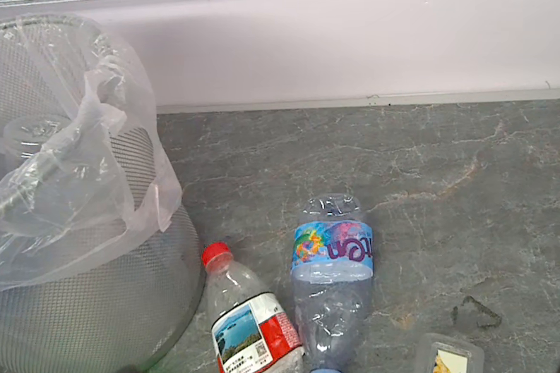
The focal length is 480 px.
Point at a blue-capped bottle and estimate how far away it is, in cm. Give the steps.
Pixel: (335, 242)
Endpoints: (294, 295), (371, 295)
Size in pixels = 371 − 294 = 77 px
Physical size ≈ 8.2 cm
Distance = focal length × physical size / size in pixels = 480 × 8.2 / 77 = 51.1 cm
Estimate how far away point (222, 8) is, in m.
0.649
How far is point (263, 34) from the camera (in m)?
0.672
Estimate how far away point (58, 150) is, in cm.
31.5
